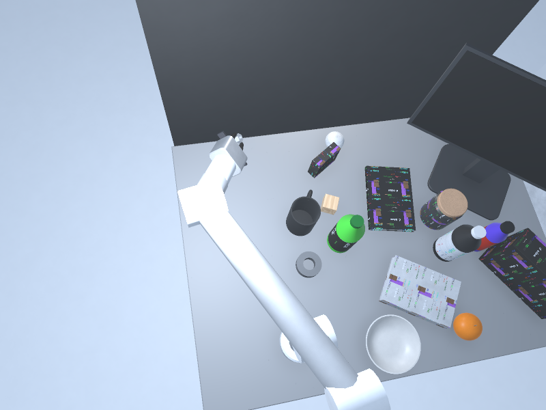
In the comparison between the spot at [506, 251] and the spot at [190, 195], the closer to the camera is the spot at [190, 195].
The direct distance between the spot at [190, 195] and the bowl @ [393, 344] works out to 65.2 centimeters.
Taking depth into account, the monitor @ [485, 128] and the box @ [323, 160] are 40.0 centimeters apart.
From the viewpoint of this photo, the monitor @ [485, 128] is 103.9 centimeters away.
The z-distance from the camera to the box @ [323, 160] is 115.3 centimeters.
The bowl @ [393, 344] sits 108.1 centimeters from the camera.
